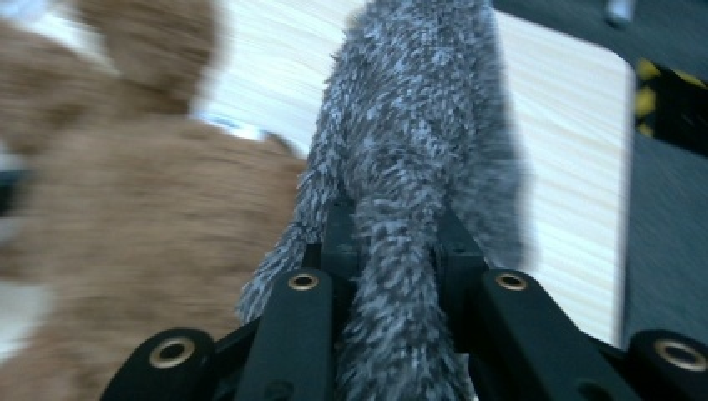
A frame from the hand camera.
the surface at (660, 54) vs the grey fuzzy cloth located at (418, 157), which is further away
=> Probably the surface at (660, 54).
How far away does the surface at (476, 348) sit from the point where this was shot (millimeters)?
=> I'd say 71 millimeters.
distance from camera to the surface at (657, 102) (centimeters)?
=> That's 126 centimeters.
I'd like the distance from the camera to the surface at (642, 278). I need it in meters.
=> 1.00 meters or so.
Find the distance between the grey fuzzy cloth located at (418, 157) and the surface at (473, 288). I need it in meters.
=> That's roughly 0.04 meters.
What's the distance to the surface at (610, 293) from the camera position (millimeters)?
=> Maybe 260 millimeters.
